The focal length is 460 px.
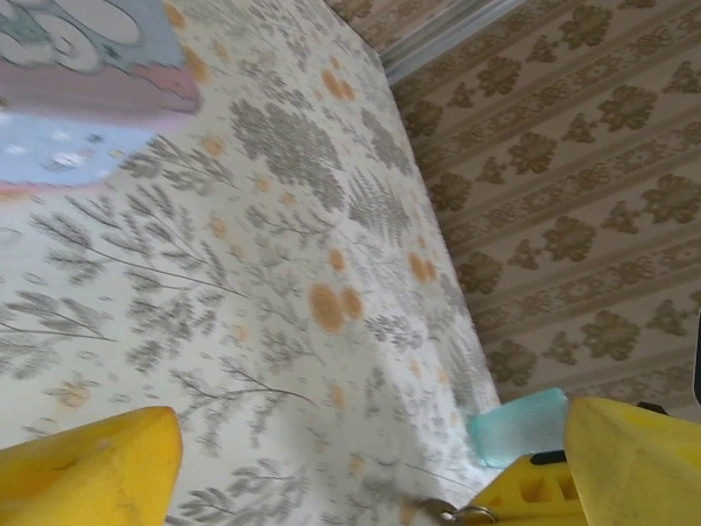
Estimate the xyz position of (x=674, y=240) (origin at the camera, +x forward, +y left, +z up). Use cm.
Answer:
(56.6, -41.6, 2.8)

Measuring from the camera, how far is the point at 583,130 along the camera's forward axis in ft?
2.08

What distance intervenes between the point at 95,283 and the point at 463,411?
15.97 inches

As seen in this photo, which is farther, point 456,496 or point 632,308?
point 632,308

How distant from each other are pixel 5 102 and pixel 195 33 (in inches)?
9.66

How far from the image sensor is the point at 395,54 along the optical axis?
0.78 metres

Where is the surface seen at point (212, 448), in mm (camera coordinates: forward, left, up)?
(224, 67, -91)

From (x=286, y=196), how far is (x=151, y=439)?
29.2 centimetres

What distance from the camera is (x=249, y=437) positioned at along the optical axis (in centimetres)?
24.5

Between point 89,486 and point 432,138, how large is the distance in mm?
754

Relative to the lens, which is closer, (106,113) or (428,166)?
(106,113)

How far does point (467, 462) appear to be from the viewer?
0.46 meters

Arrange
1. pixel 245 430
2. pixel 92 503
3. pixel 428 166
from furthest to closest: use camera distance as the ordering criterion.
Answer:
pixel 428 166 > pixel 245 430 > pixel 92 503

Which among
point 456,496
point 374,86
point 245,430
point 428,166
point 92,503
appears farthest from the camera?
point 428,166

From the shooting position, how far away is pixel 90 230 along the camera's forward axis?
0.21m

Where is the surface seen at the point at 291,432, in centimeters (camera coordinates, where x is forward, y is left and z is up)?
(27.2, 3.5, -10.1)

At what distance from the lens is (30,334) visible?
17.7 centimetres

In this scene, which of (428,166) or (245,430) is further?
(428,166)

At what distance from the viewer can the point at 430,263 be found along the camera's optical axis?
1.927 ft

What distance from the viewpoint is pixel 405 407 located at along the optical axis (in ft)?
1.29

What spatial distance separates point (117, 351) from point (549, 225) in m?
0.60

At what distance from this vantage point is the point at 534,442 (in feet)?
1.49

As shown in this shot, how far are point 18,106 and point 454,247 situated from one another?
0.64 meters
